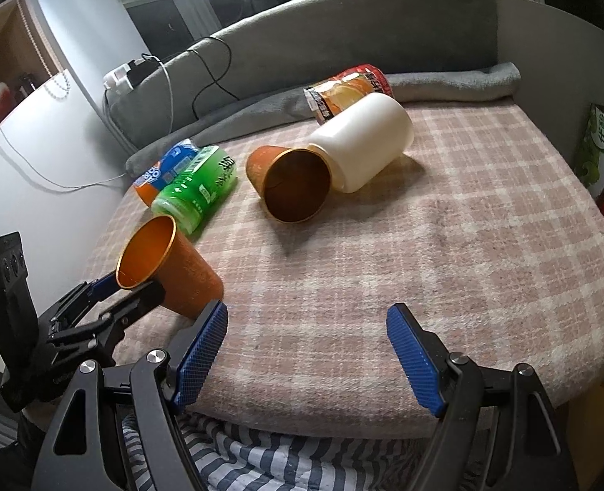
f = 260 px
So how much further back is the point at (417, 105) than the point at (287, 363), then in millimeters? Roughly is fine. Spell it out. one hundred thirty-nine millimetres
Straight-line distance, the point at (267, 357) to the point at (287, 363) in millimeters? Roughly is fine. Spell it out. seventeen millimetres
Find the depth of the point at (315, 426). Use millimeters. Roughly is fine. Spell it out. one hundred fifty-three millimetres
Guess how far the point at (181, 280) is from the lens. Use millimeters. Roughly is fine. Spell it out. one hundred eighty-three millimetres
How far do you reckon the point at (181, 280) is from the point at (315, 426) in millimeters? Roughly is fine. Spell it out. one hundred fifty millimetres
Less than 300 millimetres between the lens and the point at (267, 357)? yep
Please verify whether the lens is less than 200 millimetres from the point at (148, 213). nope
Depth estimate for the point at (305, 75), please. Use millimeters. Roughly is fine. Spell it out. three hundred seventy-three millimetres
